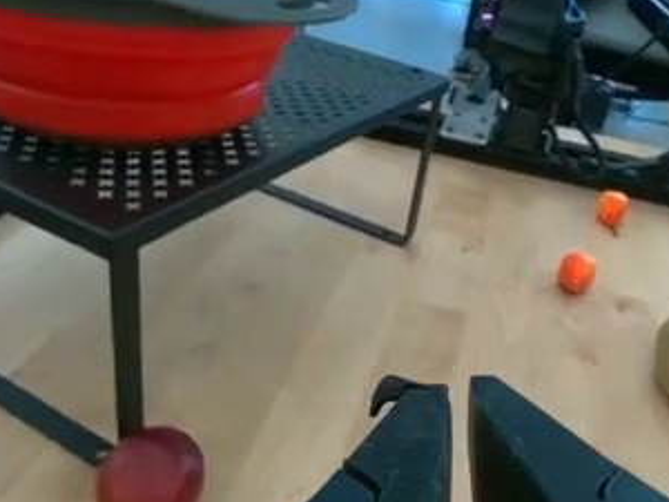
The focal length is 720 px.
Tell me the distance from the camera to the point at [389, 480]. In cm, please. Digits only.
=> 7.1
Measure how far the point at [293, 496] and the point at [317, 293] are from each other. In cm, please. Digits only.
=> 18.1
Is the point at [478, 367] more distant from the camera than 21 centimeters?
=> Yes
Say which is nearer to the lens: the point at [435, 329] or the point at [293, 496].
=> point at [293, 496]
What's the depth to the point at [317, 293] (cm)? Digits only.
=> 51.0
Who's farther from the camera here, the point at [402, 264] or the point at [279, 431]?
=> point at [402, 264]
